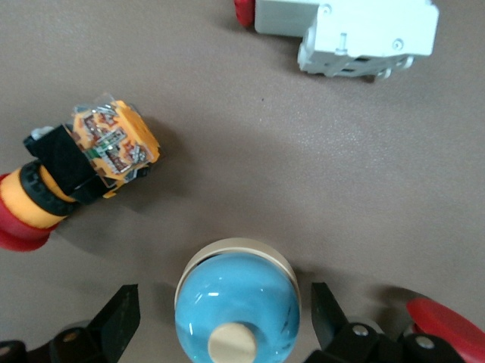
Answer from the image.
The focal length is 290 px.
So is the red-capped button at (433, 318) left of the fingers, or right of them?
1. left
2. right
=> 2
